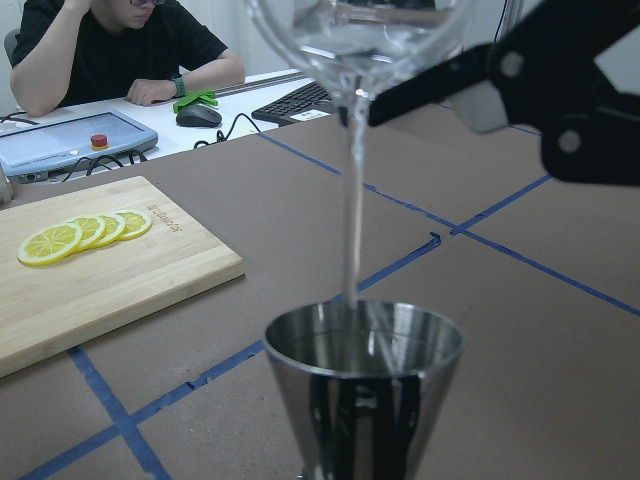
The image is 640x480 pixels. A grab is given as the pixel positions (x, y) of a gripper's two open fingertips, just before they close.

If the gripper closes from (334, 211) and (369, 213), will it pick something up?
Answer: Yes

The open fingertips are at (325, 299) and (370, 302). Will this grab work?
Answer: No

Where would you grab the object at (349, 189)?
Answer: [[333, 224], [369, 226]]

